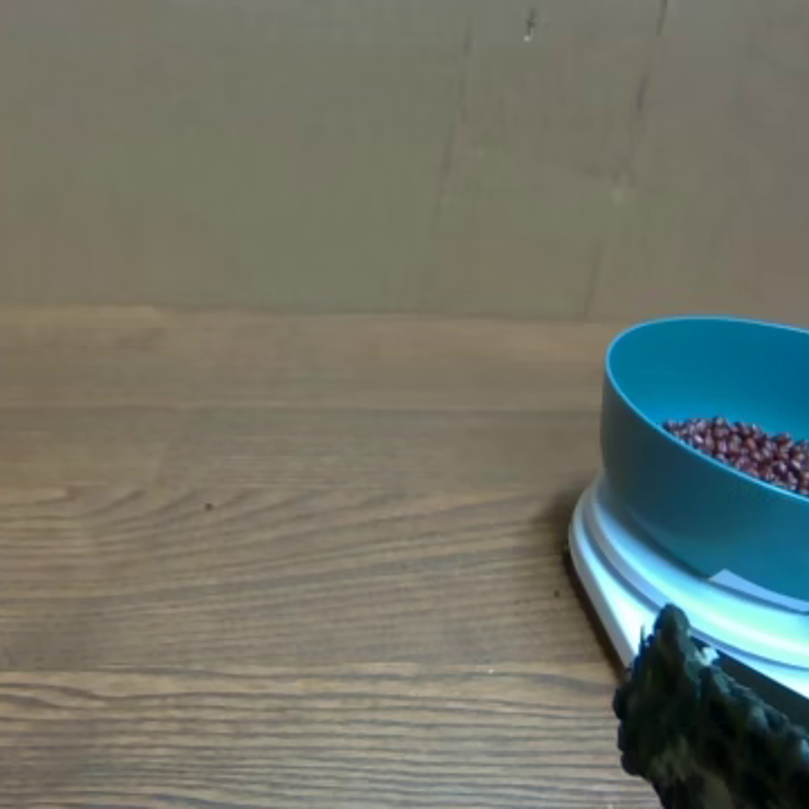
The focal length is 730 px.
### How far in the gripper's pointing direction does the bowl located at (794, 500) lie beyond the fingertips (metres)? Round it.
0.14

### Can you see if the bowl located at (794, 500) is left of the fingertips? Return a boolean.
False

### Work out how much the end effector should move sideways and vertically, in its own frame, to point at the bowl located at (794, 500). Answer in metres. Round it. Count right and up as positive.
0.17, -0.07

